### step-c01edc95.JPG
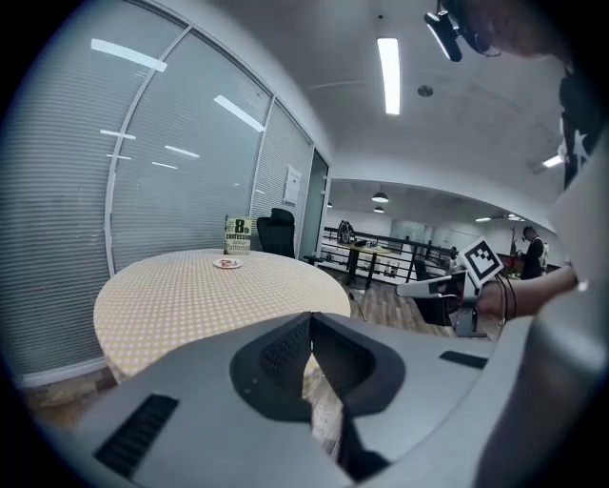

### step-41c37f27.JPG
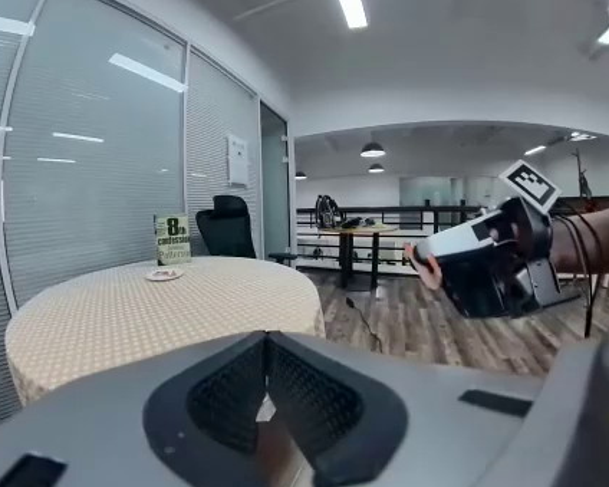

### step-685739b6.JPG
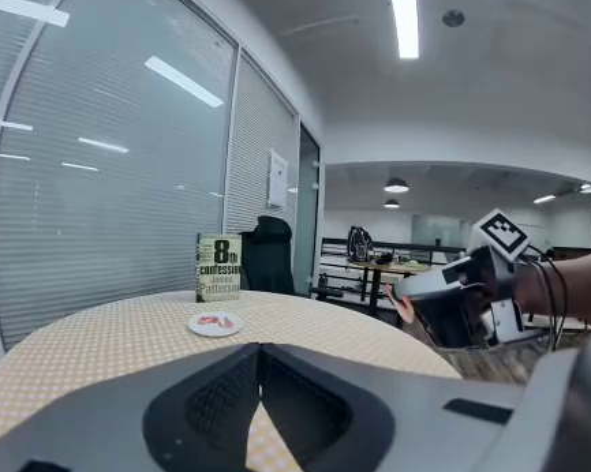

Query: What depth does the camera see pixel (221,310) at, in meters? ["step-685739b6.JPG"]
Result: 0.6 metres
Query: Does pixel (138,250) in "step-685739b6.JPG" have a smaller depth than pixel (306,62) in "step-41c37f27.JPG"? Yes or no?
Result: yes
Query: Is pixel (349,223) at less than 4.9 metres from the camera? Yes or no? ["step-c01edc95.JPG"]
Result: yes
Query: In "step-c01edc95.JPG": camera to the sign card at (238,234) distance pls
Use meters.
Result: 0.9 metres
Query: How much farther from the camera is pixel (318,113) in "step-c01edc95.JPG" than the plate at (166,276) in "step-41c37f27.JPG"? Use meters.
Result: 1.3 metres
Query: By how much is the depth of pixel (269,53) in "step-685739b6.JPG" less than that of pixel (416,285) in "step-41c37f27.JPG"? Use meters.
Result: 1.2 metres
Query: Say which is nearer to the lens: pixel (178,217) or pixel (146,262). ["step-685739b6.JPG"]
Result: pixel (146,262)
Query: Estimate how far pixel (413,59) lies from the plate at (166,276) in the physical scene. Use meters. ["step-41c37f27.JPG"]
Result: 3.8 metres
